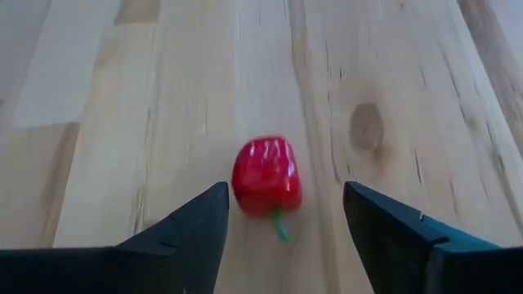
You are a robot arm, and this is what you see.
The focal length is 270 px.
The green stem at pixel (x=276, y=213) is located 0.5 inches from the end effector's fingertips.
